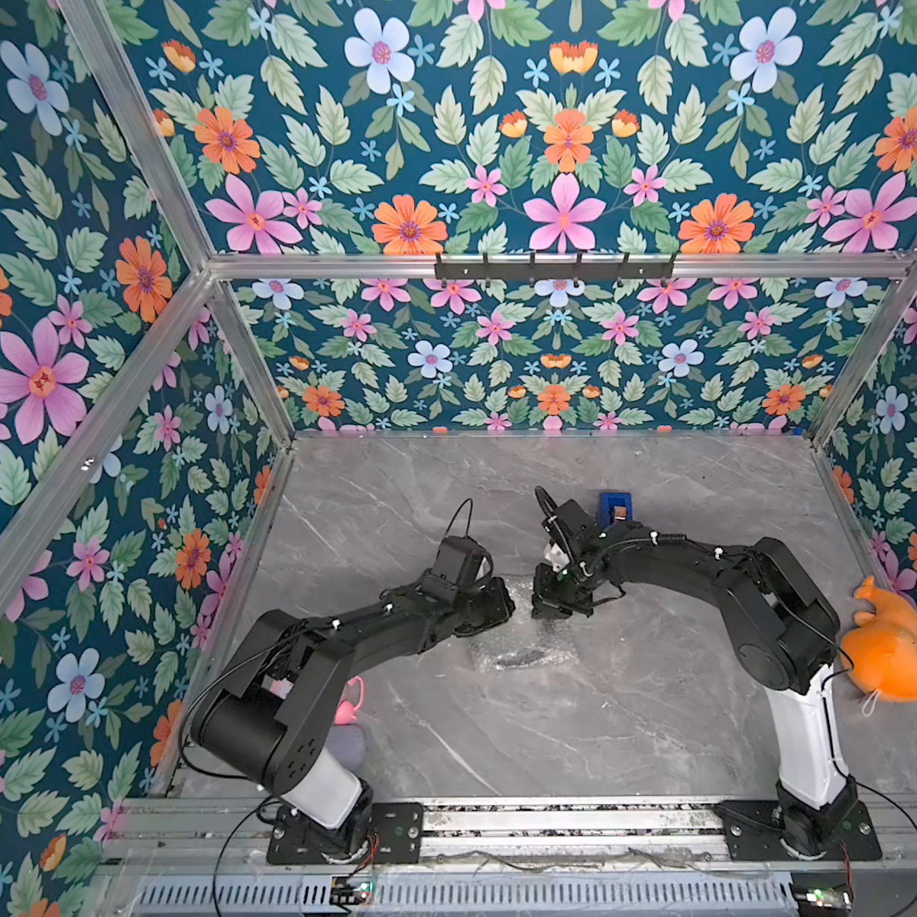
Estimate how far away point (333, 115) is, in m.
0.783
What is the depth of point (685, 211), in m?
0.894
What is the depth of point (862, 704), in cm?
82.6
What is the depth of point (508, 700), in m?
0.866
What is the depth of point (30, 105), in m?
0.638
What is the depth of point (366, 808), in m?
0.663
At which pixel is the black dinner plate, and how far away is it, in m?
(526, 657), 0.886 m
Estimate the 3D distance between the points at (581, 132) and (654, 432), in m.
0.637
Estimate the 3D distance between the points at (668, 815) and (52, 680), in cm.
80.2
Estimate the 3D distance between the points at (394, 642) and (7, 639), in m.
0.431
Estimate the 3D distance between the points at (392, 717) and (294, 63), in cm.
92.5
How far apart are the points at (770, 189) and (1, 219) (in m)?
0.996
